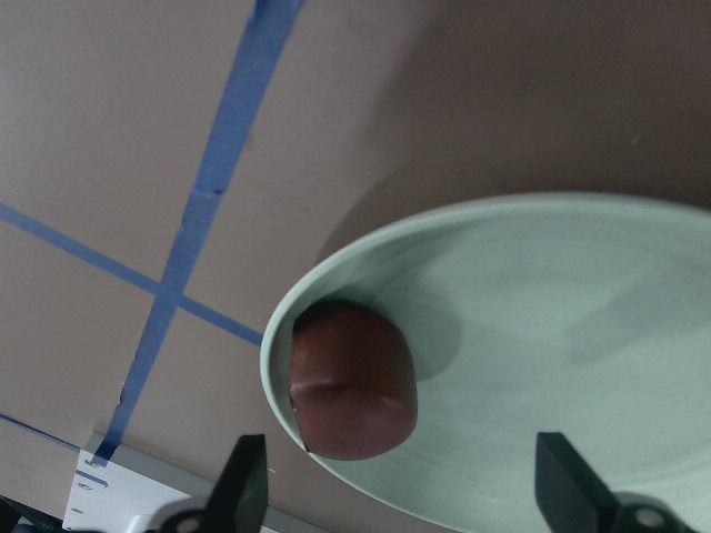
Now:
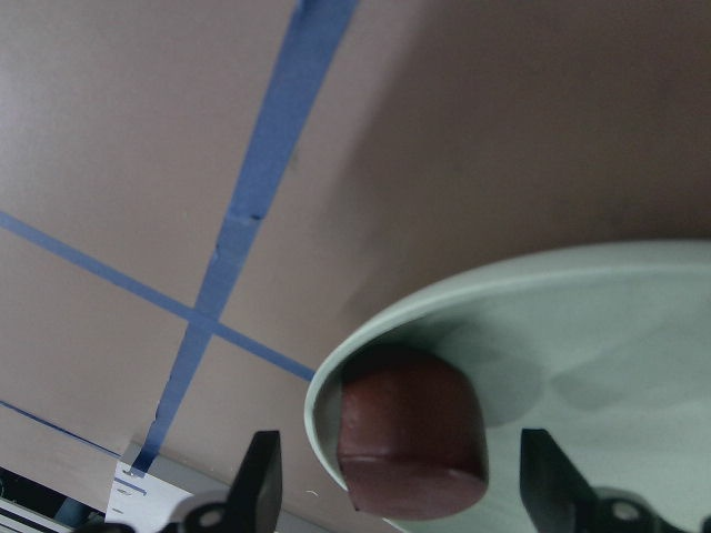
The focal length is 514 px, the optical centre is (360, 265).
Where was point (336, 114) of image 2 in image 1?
[283, 101]
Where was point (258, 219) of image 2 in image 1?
[219, 193]
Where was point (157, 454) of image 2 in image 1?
[119, 443]
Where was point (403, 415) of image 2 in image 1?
[343, 354]
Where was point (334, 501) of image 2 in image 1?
[291, 477]
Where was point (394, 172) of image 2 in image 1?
[331, 149]
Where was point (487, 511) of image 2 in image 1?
[426, 465]
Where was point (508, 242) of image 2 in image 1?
[423, 206]
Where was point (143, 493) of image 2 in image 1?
[105, 485]
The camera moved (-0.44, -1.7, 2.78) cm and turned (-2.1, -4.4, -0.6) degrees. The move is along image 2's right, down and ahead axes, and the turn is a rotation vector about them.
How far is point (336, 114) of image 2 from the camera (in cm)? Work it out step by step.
In image 1: (283, 101)
Lens distortion: small
Corrected for the turn = (283, 101) rotated by (2.1, 4.4, 0.6) degrees = (324, 81)
Disparity in y = 81 − 114 = -33 px
Pixels from centre = 81 − 265 = -184 px
Depth = (focal length × move down − pixels from centre × move ahead) ÷ disparity = (514 × (-1.7) − (-184) × 2.78) ÷ (-33) = (-873.8 − (-511.52)) ÷ (-33) = -362.28 ÷ (-33) = 11.0 cm
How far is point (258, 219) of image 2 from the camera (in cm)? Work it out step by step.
In image 1: (219, 193)
Lens distortion: small
Corrected for the turn = (219, 193) rotated by (2.1, 4.4, 0.6) degrees = (261, 174)
Disparity in y = 174 − 219 = -45 px
Pixels from centre = 174 − 265 = -91 px
Depth = (focal length × move down − pixels from centre × move ahead) ÷ disparity = (514 × (-1.7) − (-91) × 2.78) ÷ (-45) = (-873.8 − (-252.98)) ÷ (-45) = -620.82 ÷ (-45) = 13.8 cm
